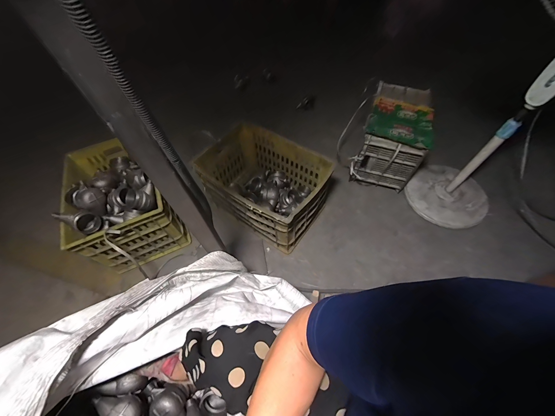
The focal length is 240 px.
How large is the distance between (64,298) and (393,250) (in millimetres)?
1448

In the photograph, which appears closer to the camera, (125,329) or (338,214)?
(125,329)

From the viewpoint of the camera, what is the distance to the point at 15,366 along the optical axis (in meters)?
0.452

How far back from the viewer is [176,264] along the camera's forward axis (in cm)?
105.8

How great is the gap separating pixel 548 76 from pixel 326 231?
868 mm

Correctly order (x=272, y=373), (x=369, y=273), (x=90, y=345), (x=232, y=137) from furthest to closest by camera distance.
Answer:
(x=232, y=137), (x=369, y=273), (x=90, y=345), (x=272, y=373)

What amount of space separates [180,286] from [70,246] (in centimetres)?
43.1

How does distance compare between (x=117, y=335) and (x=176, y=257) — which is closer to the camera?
(x=117, y=335)

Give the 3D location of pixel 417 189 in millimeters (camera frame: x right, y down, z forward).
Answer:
(713, -96, 1197)

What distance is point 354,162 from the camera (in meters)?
1.164

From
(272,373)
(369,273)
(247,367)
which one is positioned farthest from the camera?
(369,273)

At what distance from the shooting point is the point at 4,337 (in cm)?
93.2

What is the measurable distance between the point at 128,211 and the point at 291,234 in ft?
2.042

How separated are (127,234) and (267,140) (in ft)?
2.282

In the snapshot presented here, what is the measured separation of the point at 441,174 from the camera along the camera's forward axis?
1240 millimetres

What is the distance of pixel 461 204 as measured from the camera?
112.8 centimetres

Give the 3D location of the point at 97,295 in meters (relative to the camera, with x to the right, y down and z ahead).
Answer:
(-0.779, 0.380, 1.020)

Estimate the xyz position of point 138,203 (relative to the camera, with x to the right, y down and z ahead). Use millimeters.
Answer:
(-516, -17, 874)

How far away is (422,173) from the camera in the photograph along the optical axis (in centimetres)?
123.4

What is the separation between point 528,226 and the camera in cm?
105.1

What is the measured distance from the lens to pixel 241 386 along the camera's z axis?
0.347 m

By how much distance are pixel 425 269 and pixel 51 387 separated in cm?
116.4

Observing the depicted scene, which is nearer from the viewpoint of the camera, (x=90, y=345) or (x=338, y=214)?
(x=90, y=345)
